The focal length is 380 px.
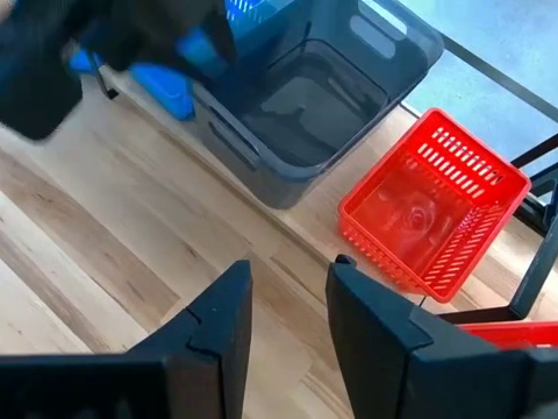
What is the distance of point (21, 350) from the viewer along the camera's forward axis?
32.0 centimetres

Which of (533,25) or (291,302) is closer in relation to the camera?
(291,302)

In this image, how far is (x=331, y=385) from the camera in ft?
1.179

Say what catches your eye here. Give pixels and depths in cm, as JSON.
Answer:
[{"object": "red basket", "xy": [435, 215], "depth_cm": 40.4}]

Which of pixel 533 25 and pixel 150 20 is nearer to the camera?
pixel 150 20

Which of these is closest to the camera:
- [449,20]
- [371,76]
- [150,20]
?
[150,20]

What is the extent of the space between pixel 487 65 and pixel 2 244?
6.709 feet

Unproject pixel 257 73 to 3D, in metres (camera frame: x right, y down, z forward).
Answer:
(-0.026, -0.157, 0.436)

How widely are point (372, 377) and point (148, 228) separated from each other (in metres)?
0.341

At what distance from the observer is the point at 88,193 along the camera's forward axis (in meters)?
0.381

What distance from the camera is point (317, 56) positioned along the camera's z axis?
450 mm

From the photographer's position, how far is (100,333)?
33.7 cm

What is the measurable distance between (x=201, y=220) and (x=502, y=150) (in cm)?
163.4

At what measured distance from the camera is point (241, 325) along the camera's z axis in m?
0.074

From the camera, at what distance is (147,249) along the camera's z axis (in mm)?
372

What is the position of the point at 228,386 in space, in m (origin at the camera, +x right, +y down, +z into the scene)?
(-0.009, 0.031, 0.064)

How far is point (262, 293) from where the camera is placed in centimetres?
37.8

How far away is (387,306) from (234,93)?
38.6 cm
